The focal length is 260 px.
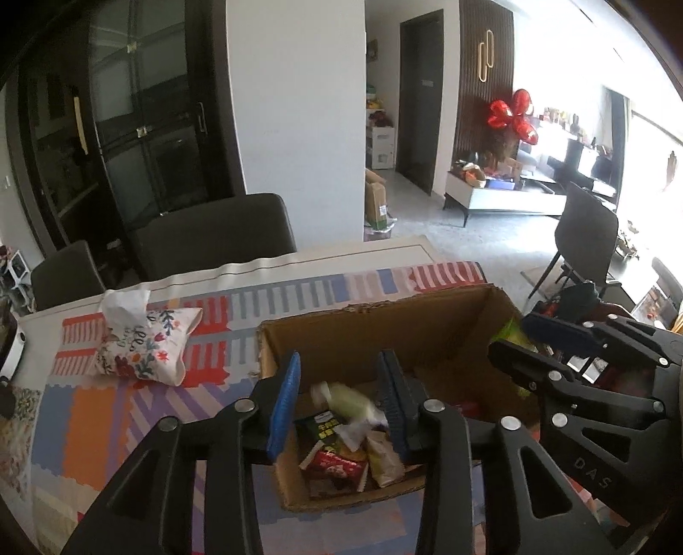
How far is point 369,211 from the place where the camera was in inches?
56.01

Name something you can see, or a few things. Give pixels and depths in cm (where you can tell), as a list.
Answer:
- floral tissue pouch (145, 346): 29.1 cm
- pale green packet (350, 404): 25.3 cm
- patterned tablecloth (128, 419)
- open cardboard box (384, 325): 23.3 cm

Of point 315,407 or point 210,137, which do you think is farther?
point 210,137

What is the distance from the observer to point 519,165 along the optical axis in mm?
1813

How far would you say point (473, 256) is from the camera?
68.74 inches

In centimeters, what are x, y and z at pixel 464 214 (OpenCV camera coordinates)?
(119.9, -71.6, 222.2)

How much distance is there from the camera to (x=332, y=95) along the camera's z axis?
0.921 m

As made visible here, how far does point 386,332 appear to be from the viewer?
24.1 cm

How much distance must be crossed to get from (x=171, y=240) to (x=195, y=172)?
82.4 centimetres

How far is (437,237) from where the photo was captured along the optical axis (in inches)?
75.90

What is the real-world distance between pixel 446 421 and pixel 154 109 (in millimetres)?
1464

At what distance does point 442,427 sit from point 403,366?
0.248 meters

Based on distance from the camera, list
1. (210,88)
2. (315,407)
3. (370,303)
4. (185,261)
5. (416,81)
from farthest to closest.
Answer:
(416,81), (210,88), (185,261), (315,407), (370,303)

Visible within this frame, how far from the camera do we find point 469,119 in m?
1.732

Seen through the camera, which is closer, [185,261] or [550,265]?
[185,261]

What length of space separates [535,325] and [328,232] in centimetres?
133.8

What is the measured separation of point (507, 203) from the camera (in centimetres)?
195.8

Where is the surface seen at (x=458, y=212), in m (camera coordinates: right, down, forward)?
(1.154, -0.743, 2.260)
